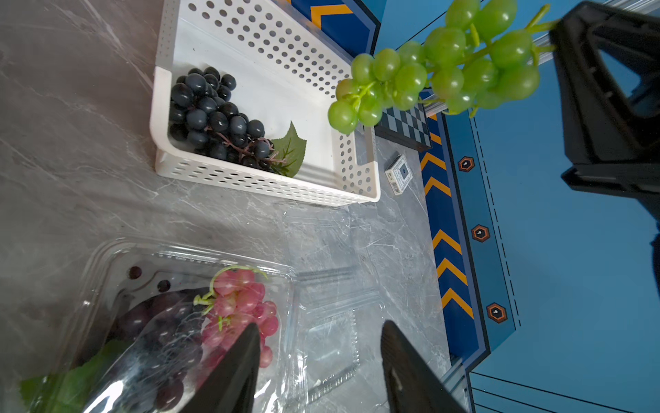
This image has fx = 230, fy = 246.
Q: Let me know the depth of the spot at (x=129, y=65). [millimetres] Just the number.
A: 234
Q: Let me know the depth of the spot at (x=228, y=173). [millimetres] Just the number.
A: 224
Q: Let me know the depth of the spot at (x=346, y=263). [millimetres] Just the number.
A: 395
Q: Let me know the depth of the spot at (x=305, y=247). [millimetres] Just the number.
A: 343
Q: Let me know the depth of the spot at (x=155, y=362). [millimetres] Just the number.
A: 153
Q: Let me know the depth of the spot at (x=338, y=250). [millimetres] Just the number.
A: 388
